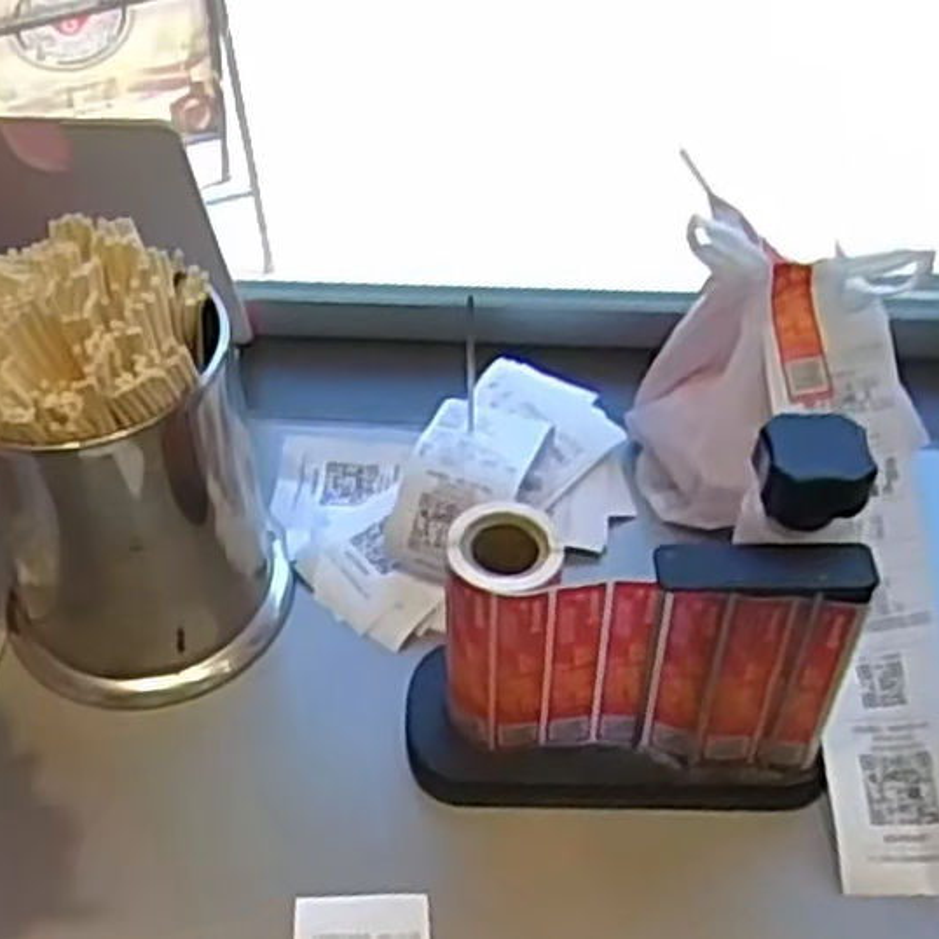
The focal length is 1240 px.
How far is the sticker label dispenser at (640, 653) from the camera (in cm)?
49.8
